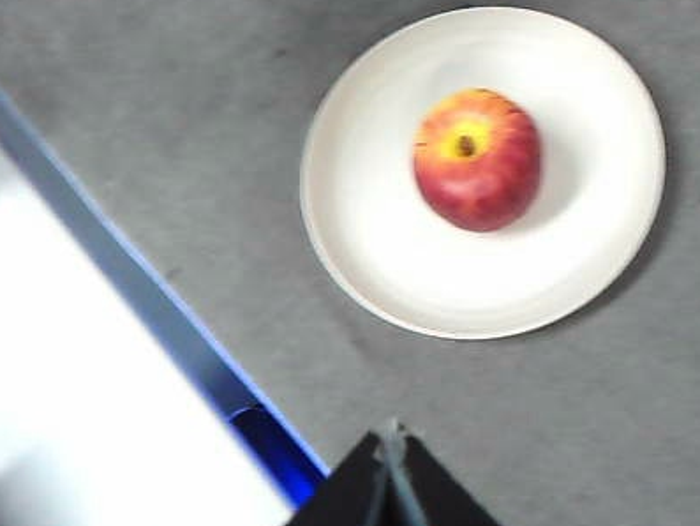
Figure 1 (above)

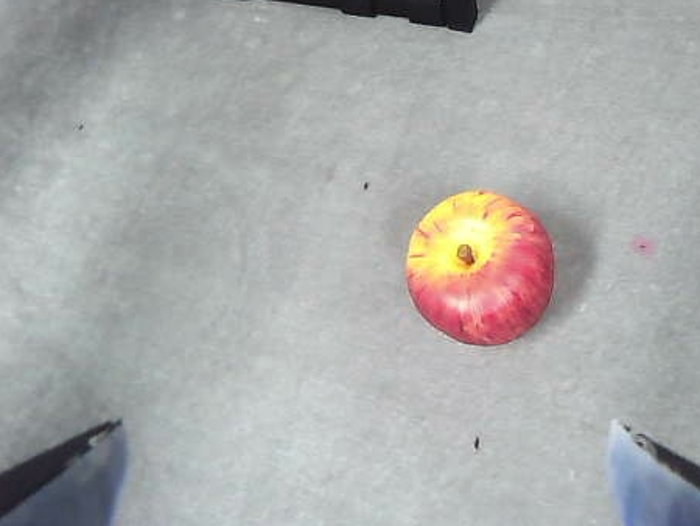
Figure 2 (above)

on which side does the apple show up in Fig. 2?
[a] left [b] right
[b] right
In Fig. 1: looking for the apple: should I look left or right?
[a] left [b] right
[b] right
